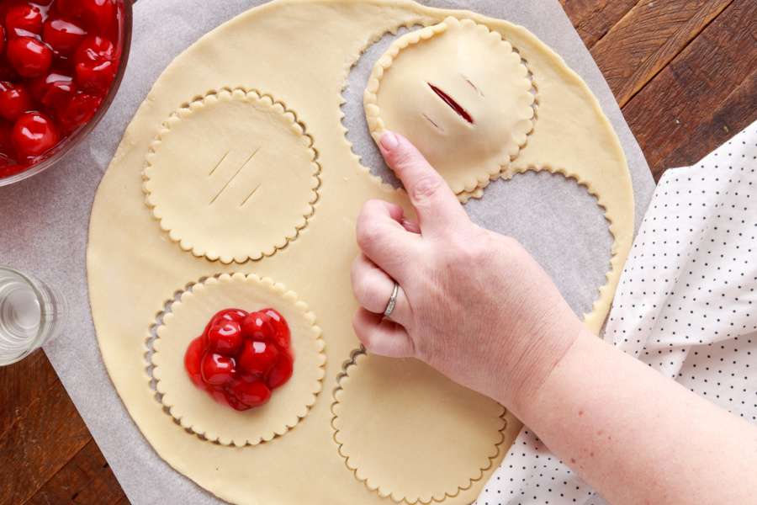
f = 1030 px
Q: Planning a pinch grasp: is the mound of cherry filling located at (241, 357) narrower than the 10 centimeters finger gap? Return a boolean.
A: True
